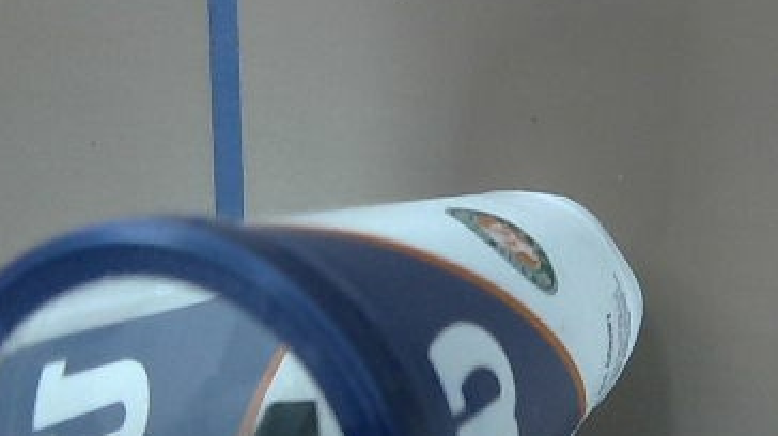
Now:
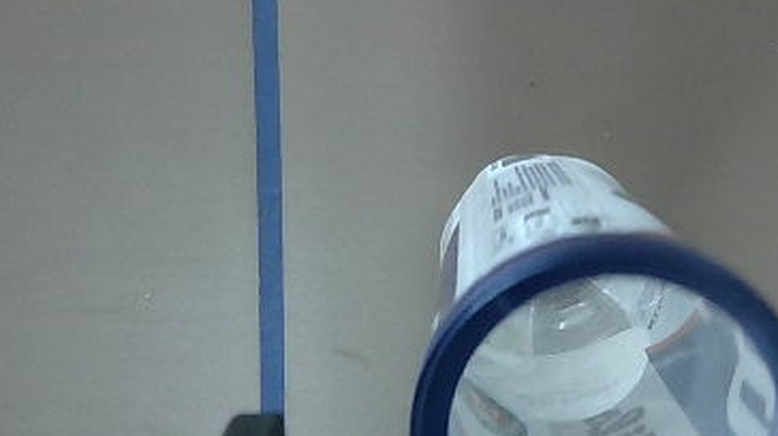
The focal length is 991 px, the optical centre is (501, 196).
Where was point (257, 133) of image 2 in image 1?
[215, 174]
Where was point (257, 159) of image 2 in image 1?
[215, 203]
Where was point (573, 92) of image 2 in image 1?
[581, 128]
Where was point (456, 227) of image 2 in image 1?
hidden
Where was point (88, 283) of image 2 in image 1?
hidden
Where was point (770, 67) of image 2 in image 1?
out of view
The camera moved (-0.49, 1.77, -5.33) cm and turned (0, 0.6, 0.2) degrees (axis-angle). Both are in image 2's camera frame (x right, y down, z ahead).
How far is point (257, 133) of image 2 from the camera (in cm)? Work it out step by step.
In image 1: (215, 174)
Lens distortion: small
Corrected for the turn = (215, 174) rotated by (0, -0.6, -0.2) degrees = (204, 175)
Shift in x = 204 - 257 = -53 px
Pixels from centre = 204 - 501 = -297 px
Depth = (focal length · move right - pixels from centre · move ahead) / shift = (991 · (-0.49) - (-297) · (-5.33)) / (-53) = (-485.59 - 1583.01) / (-53) = -2068.6 / (-53) = 39.0 cm
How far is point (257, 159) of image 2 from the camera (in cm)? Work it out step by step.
In image 1: (215, 203)
Lens distortion: small
Corrected for the turn = (215, 203) rotated by (0, -0.6, -0.2) degrees = (204, 204)
Shift in x = 204 - 257 = -53 px
Pixels from centre = 204 - 501 = -297 px
Depth = (focal length · move right - pixels from centre · move ahead) / shift = (991 · (-0.49) - (-297) · (-5.33)) / (-53) = (-485.59 - 1583.01) / (-53) = -2068.6 / (-53) = 39.0 cm
